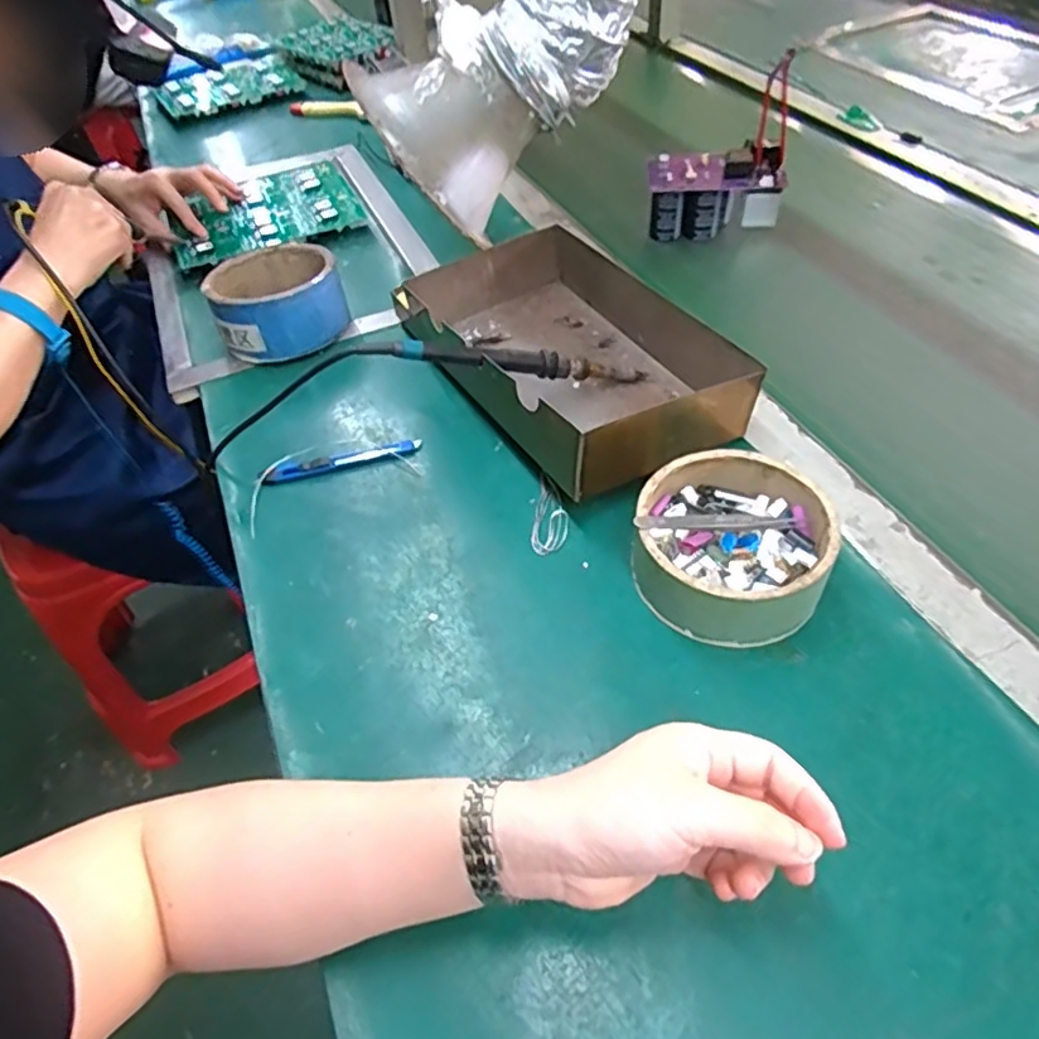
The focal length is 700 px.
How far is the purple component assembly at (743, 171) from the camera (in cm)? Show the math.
Endpoints: (793, 49), (652, 239)
True span: about 24.2 cm
Span in pixels = sqrt((793 - 652)^2 + (239 - 49)^2) = 237 px
Depth = focal length * true span / span in pixels = 700 * 24.2 / 237 = 71.5 cm
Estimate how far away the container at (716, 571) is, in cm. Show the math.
Endpoints: (631, 548), (840, 548)
True span: about 13.5 cm
Span in pixels = 840 - 631 = 209 px
Depth = focal length * true span / span in pixels = 700 * 13.5 / 209 = 45.2 cm
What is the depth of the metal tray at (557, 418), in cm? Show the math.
Endpoints: (394, 290), (764, 374)
True span: about 32.3 cm
Span in pixels = sqrt((764 - 394)^2 + (374 - 290)^2) = 379 px
Depth = focal length * true span / span in pixels = 700 * 32.3 / 379 = 59.7 cm
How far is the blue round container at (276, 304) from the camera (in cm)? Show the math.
Endpoints: (215, 323), (342, 286)
True span: about 12.9 cm
Span in pixels = sqrt((342 - 215)^2 + (323 - 286)^2) = 132 px
Depth = focal length * true span / span in pixels = 700 * 12.9 / 132 = 68.4 cm
